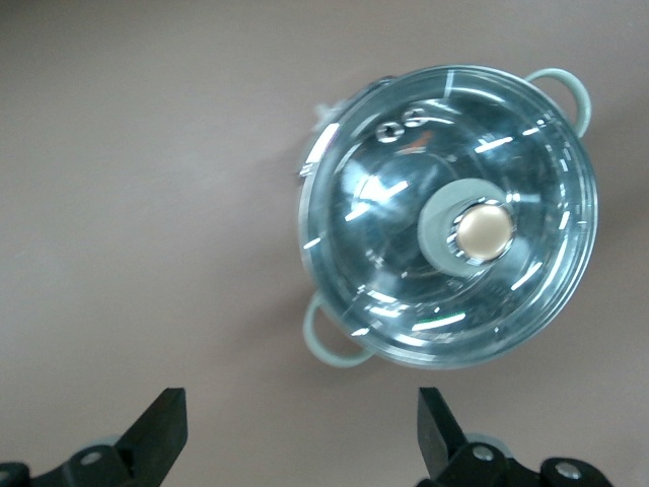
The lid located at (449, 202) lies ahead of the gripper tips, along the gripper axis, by 111 mm.
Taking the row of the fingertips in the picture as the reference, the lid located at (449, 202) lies above it.
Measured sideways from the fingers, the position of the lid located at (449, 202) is 93 mm to the right.
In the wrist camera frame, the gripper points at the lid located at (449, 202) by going up.
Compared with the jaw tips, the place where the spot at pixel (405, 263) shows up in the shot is higher.
